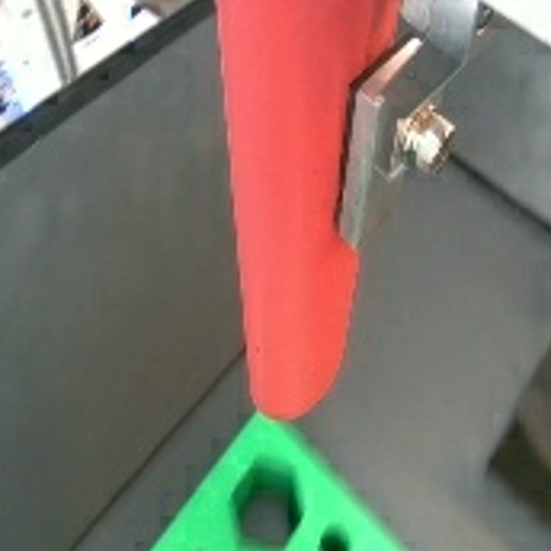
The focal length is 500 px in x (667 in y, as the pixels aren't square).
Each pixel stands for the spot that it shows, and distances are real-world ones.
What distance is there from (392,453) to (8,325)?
314 mm

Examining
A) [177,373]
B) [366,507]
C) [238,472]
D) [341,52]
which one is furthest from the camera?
[177,373]

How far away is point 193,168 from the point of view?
438 millimetres

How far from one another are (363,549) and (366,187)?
27.2 centimetres

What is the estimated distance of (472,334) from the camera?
19.05 inches

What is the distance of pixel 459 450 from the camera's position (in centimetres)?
43.1

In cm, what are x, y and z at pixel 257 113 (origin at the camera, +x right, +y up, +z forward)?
(-0.4, 3.0, 12.2)

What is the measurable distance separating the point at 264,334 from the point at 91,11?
17.63 inches

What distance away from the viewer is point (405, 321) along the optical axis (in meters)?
0.49

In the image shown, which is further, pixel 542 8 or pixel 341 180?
pixel 341 180

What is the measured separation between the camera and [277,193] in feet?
0.45

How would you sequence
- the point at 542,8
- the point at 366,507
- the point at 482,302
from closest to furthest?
1. the point at 542,8
2. the point at 366,507
3. the point at 482,302

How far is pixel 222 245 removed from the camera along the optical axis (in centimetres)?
45.6

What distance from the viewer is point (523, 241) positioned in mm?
536

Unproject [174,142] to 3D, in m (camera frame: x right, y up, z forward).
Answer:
(-0.086, 0.085, 0.428)

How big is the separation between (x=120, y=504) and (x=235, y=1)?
1.232 ft

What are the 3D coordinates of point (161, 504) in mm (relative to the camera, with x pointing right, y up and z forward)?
(-93, -140, 412)

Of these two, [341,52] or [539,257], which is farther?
[539,257]

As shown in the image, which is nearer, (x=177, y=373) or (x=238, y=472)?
(x=238, y=472)

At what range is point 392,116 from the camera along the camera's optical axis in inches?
4.63

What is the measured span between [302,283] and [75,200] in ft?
0.92

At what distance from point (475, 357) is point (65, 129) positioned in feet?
1.27

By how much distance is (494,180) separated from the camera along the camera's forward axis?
56.3 cm
